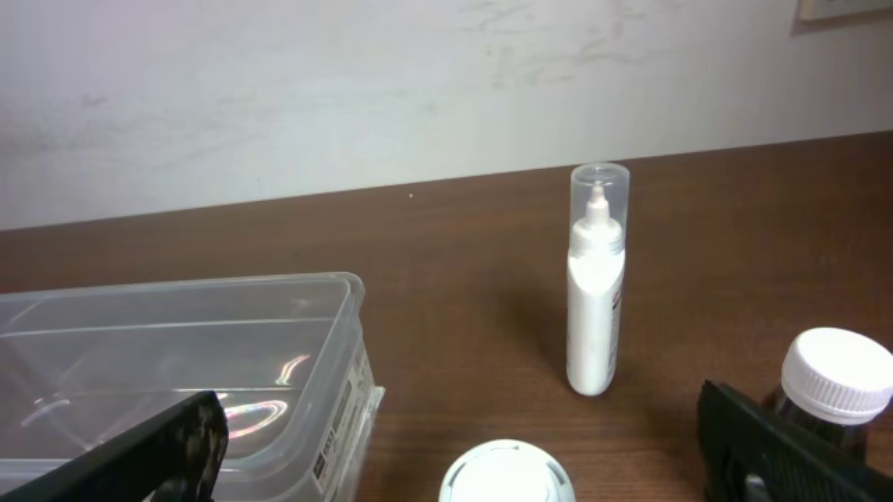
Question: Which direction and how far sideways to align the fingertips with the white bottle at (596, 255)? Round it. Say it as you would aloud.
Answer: right by eight centimetres

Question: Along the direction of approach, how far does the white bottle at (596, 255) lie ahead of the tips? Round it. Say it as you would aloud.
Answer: fifteen centimetres

